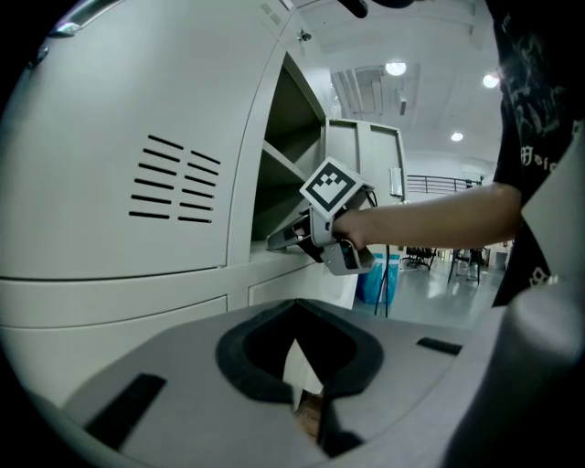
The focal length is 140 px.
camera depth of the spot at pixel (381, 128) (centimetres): 34.0
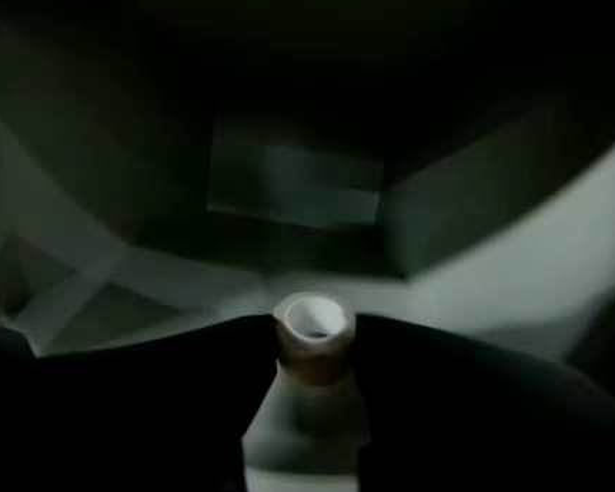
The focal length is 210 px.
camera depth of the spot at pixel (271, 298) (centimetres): 19.5
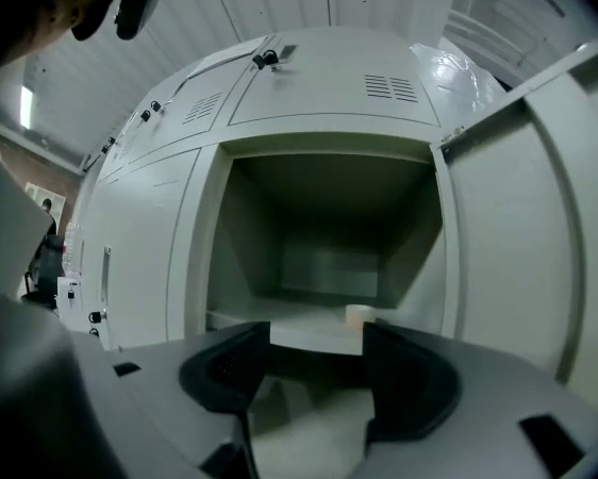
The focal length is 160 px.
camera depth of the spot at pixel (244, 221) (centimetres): 30.0
